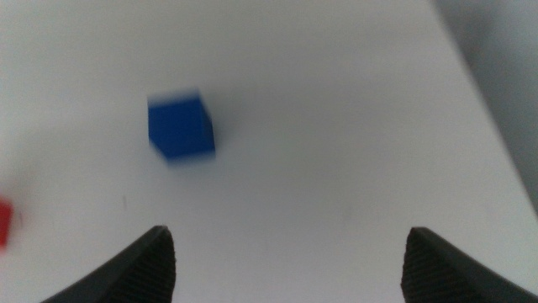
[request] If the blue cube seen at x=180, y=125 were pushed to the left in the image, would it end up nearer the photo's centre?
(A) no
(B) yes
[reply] A
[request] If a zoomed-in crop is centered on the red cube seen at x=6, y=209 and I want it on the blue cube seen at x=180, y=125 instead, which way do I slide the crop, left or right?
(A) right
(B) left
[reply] A
